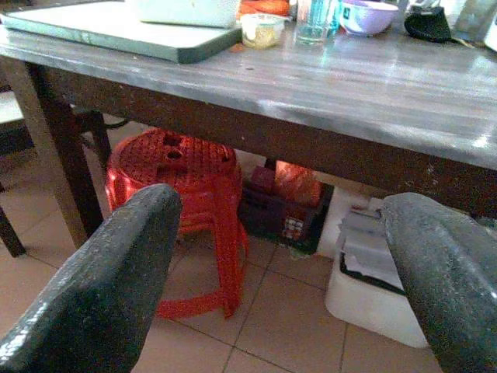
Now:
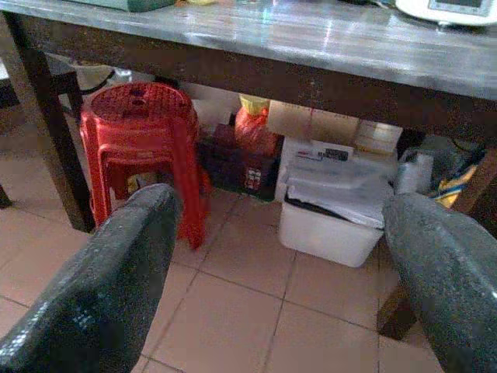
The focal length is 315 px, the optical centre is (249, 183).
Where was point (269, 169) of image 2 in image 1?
[313, 220]
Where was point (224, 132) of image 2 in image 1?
[263, 176]
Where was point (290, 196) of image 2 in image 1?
[348, 268]
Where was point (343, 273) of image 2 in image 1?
[406, 357]
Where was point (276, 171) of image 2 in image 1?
[322, 222]
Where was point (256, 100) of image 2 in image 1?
hidden
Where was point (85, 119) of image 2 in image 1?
[112, 177]
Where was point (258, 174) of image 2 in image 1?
[300, 224]
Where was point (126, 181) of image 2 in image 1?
hidden
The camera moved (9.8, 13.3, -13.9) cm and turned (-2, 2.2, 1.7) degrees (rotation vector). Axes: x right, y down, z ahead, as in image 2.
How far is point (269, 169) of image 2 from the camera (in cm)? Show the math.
In image 1: (313, 220)
Lens distortion: small
Corrected for the turn = (313, 220) rotated by (2, -2.2, -1.7) degrees = (301, 207)
Disparity in y = 207 - 169 = 38 px
Pixels from centre = 207 - 183 = 24 px
Depth = (focal length * move down - pixels from centre * move ahead) / disparity = (315 * 13.3 - 24 * (-13.9)) / 38 = (4189.5 - (-333.6)) / 38 = 4523.1 / 38 = 119.0 cm
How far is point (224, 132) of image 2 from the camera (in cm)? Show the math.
In image 1: (263, 176)
Lens distortion: small
Corrected for the turn = (263, 176) rotated by (2, -2.2, -1.7) degrees = (251, 165)
Disparity in y = 165 - 132 = 33 px
Pixels from centre = 165 - 183 = -18 px
Depth = (focal length * move down - pixels from centre * move ahead) / disparity = (315 * 13.3 - (-18) * (-13.9)) / 33 = (4189.5 - 250.2) / 33 = 3939.3 / 33 = 119.4 cm
